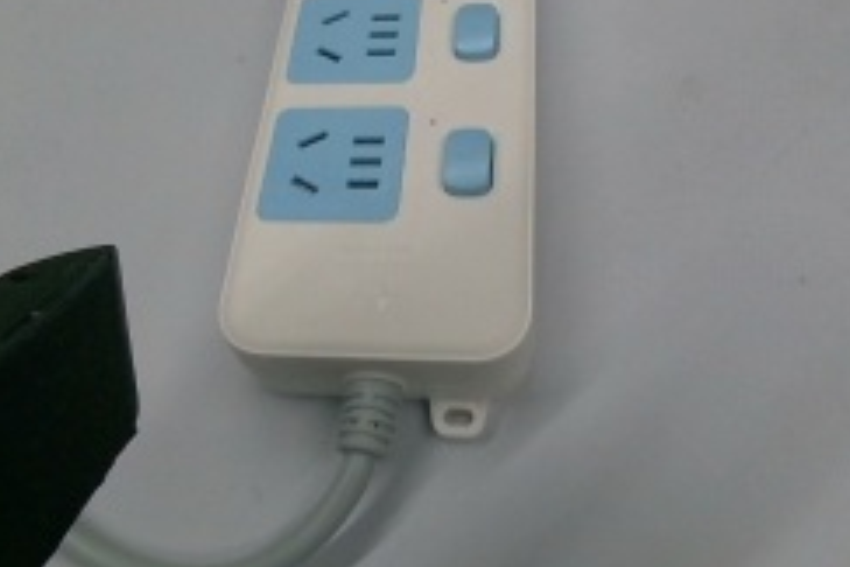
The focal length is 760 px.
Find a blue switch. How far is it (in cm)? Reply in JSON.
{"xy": [466, 173], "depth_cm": 17.8}
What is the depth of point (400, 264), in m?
0.170
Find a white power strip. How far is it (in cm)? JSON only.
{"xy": [379, 264], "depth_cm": 17.1}
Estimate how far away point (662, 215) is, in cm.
20.3
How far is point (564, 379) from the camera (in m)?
0.184
